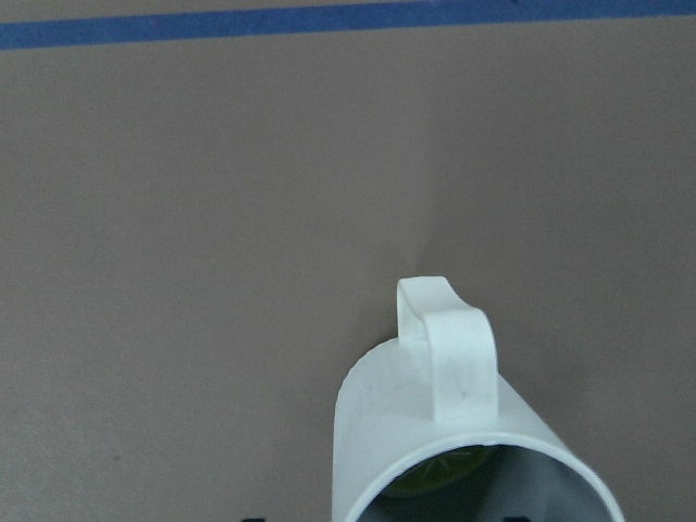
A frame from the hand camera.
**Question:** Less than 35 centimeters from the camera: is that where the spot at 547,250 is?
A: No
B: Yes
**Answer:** B

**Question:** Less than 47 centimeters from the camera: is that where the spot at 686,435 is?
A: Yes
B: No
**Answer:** A

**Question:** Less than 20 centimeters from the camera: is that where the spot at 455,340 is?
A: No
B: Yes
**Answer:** B

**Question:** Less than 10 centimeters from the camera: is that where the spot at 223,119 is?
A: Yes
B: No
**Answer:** B

